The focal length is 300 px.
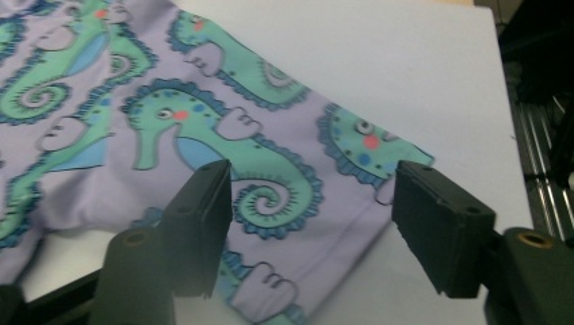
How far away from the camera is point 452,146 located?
155 mm

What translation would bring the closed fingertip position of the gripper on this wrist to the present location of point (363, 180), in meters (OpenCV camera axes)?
(0.028, 0.003, 0.029)

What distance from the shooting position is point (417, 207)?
0.082 metres

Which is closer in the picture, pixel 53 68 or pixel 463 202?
pixel 463 202

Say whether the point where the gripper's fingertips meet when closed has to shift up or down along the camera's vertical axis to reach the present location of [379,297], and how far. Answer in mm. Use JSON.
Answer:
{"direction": "down", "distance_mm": 47}

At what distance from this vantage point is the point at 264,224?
13.1cm

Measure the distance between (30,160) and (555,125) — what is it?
1426 millimetres

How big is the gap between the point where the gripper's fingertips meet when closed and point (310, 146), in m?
0.044

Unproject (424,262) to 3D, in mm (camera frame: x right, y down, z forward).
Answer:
(38, 27, 80)

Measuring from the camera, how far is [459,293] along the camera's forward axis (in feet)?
0.229

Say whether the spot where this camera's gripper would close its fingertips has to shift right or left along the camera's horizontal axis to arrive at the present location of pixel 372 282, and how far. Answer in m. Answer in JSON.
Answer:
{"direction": "right", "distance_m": 0.026}

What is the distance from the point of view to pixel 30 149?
150 millimetres

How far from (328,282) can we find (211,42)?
15.5cm

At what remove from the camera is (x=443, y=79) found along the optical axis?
0.182 meters

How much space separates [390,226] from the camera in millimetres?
130

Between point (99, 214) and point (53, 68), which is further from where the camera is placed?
point (53, 68)

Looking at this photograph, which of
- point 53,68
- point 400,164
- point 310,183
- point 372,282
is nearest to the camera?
point 400,164

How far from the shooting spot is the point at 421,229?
8.0 centimetres

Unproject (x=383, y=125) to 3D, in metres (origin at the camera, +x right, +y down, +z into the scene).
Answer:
(0.054, -0.020, 0.162)

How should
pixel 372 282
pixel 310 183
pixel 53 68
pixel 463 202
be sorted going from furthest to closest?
pixel 53 68 → pixel 310 183 → pixel 372 282 → pixel 463 202

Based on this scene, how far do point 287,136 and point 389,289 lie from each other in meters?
0.086

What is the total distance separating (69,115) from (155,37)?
79 millimetres

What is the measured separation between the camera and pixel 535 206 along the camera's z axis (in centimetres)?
89.8

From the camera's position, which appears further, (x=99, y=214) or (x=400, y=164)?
(x=99, y=214)

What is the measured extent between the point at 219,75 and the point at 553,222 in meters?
1.105

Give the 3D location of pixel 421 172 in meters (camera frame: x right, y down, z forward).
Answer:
(0.040, 0.003, 0.086)

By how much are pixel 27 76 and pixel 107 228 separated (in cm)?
12.3
